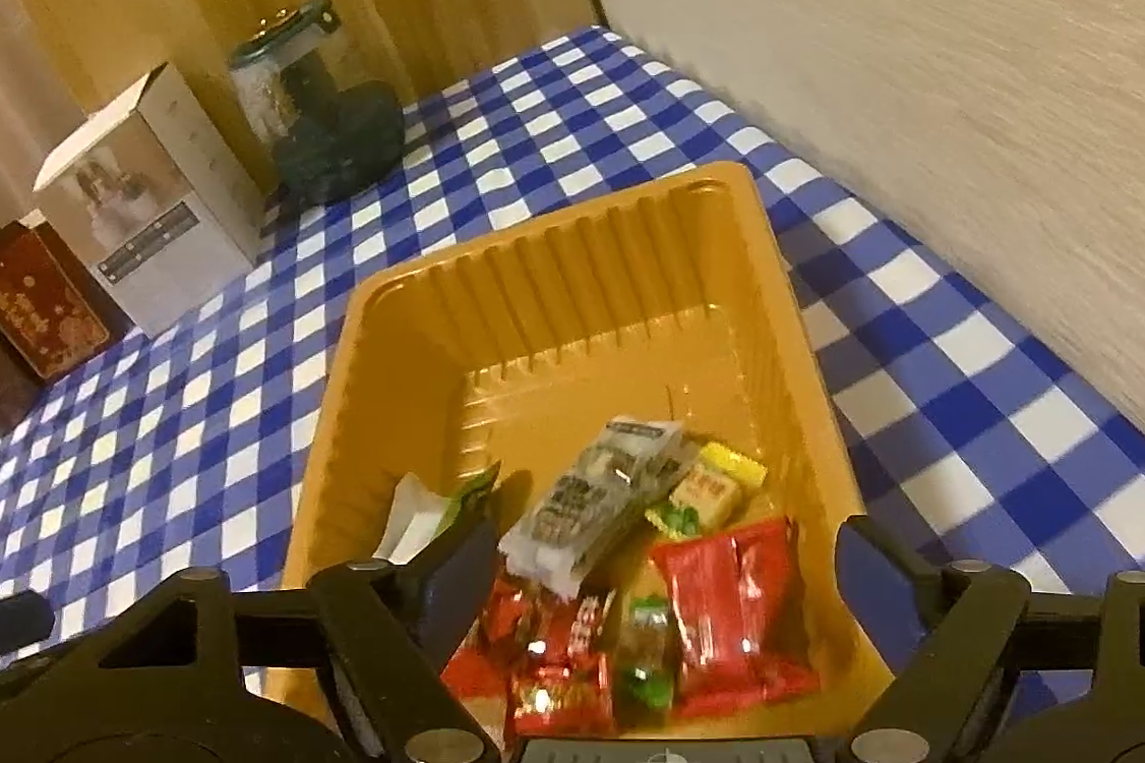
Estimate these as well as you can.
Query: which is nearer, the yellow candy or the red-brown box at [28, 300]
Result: the yellow candy
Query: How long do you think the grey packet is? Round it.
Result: roughly 9 centimeters
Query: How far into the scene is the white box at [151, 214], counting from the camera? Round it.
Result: roughly 52 centimeters
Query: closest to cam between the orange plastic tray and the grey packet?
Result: the grey packet
